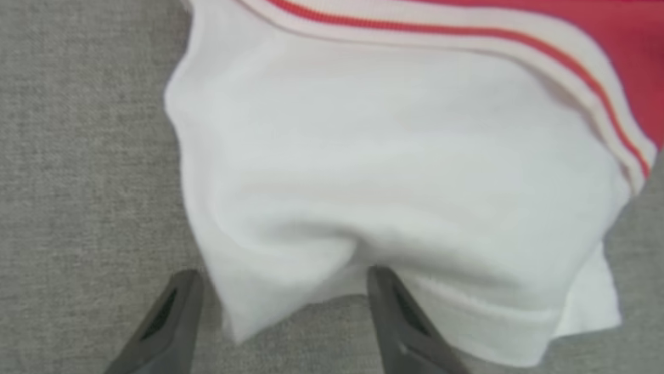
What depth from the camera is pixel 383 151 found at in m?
0.095

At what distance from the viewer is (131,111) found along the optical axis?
0.367 feet

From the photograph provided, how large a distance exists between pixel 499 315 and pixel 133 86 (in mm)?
112

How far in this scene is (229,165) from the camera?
8.6 centimetres

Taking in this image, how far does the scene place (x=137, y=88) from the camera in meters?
0.114

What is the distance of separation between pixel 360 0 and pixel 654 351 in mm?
139

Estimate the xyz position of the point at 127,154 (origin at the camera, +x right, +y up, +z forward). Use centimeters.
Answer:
(-5.4, 0.9, 10.8)

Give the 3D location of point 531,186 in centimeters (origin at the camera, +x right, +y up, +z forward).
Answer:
(4.6, 0.0, 10.1)

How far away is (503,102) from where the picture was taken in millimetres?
107

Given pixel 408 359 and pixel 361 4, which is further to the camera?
pixel 361 4

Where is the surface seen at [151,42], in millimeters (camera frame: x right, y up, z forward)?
(-51, 41, 119)

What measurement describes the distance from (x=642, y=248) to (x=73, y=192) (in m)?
0.173

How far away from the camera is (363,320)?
11.1 cm

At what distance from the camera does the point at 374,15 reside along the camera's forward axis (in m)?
0.113

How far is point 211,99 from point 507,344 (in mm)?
92

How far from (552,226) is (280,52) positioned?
0.248ft

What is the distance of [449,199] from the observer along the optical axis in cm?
9.4

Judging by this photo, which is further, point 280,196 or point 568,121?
point 568,121

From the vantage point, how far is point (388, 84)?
4.01 inches

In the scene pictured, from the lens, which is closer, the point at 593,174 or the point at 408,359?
the point at 408,359

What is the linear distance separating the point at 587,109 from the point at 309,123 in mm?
72
